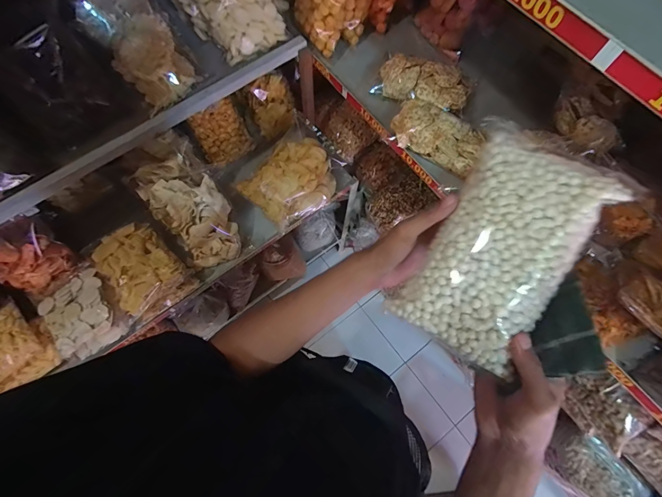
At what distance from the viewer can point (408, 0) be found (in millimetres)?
803

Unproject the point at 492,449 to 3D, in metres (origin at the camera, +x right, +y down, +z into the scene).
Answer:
(0.153, 0.190, 0.318)

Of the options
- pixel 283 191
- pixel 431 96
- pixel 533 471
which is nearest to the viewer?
pixel 533 471

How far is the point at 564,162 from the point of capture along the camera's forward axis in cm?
28.5

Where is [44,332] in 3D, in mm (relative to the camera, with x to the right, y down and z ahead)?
(-690, 202, 808)

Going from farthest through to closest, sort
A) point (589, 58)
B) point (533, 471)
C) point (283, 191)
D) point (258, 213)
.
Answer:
point (258, 213)
point (283, 191)
point (589, 58)
point (533, 471)

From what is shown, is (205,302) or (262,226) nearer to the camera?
(262,226)

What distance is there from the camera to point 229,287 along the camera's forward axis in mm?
1152

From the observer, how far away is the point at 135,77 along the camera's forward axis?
679 millimetres

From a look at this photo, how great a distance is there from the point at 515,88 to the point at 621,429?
2.564ft

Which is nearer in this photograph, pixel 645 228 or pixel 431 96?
pixel 645 228

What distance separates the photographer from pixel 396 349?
1419 millimetres

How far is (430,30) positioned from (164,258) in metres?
0.819

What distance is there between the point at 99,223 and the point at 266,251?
1.631 feet

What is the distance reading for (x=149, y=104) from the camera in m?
0.690

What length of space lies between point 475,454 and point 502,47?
0.858m

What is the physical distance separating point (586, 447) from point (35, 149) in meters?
1.374

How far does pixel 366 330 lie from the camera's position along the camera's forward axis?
1.446 m

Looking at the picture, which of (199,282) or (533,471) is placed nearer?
(533,471)

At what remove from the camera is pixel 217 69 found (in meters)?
0.744

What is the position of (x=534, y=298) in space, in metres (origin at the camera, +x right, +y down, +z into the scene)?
(0.172, 0.042, 0.283)

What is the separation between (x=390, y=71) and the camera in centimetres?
70.9

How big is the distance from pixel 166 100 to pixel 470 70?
718 mm
